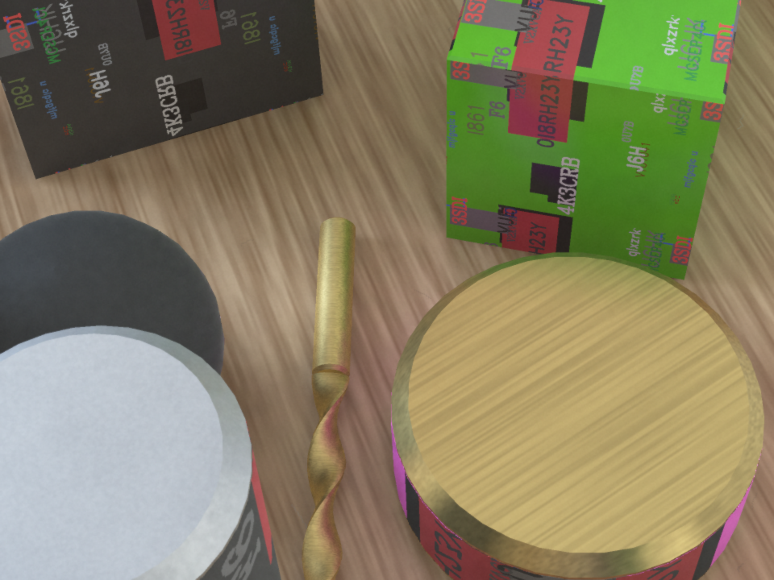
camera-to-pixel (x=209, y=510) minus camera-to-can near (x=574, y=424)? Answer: -4.6 in
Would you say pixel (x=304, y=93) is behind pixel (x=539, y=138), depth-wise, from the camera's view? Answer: yes
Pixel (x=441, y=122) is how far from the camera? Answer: 17.7 in
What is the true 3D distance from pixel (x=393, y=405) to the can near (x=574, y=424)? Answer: 1.6 in
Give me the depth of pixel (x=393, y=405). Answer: 14.3 in
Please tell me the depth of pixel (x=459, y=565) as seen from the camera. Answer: 14.1 in
